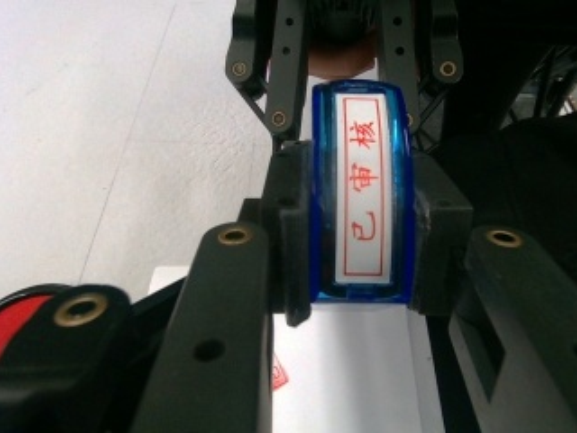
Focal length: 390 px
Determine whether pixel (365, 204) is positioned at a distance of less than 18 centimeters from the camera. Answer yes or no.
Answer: yes
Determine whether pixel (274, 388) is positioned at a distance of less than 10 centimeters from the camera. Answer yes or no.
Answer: no
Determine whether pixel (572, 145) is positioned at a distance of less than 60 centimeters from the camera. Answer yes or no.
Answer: yes
